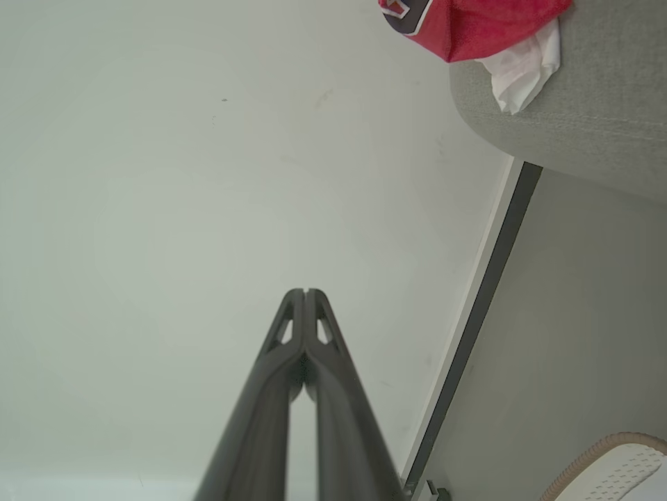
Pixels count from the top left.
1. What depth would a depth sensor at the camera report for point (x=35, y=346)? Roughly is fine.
~68 cm.
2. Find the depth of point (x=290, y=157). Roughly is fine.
~61 cm.
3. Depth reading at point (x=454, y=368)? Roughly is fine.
~84 cm.
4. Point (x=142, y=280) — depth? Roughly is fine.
~66 cm.
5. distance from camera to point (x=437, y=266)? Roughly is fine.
~74 cm.
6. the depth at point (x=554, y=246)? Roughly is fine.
~65 cm.
